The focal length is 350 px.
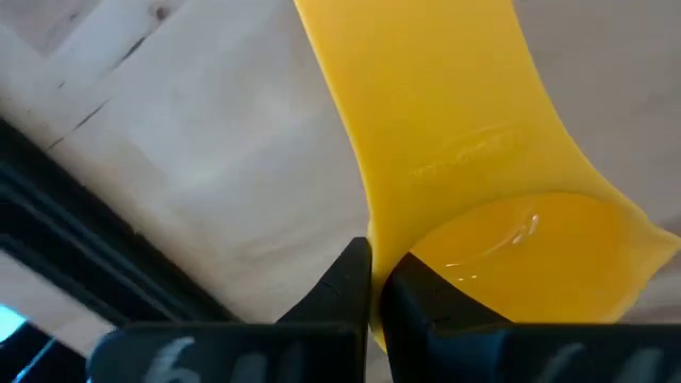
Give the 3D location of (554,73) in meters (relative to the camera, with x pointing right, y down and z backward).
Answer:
(0.087, -0.050, -0.140)

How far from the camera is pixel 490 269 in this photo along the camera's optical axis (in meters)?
0.126

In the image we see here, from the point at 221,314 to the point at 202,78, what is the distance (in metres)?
0.174

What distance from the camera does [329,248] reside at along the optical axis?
0.211m

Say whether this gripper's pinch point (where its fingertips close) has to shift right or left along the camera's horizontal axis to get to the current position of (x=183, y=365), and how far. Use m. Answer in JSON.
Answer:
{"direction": "left", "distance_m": 0.027}

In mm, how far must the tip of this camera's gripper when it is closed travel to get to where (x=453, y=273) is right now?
35

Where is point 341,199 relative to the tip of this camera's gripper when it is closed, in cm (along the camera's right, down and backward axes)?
(-1.1, -1.7, -7.9)

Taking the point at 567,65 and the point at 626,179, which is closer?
the point at 567,65

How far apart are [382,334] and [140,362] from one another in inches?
2.58

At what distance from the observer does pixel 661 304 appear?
0.676 ft

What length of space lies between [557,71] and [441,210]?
90 millimetres

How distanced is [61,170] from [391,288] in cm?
21.1

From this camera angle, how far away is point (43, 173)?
18.8 cm

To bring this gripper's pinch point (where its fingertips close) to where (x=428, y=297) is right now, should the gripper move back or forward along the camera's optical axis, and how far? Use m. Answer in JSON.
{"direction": "back", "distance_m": 0.042}

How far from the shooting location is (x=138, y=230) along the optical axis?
22.0 centimetres

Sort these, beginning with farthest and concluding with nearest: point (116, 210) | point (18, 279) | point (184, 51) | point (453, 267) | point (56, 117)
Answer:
1. point (18, 279)
2. point (116, 210)
3. point (56, 117)
4. point (184, 51)
5. point (453, 267)

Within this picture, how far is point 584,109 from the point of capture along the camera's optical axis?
14.6 centimetres

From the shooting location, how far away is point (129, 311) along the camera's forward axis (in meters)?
0.249

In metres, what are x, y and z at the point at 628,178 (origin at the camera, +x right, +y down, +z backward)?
(0.136, -0.008, -0.162)

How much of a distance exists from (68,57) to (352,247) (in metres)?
0.165

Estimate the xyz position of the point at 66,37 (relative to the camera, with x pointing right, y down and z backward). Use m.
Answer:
(-0.125, -0.071, -0.154)

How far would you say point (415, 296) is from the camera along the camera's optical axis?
0.224ft

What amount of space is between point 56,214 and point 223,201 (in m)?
0.096

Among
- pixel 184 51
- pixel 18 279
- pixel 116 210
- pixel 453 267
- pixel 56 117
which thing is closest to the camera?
pixel 453 267

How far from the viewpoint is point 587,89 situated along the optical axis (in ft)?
0.466

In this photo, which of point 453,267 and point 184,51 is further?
point 184,51

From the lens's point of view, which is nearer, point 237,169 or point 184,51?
point 184,51
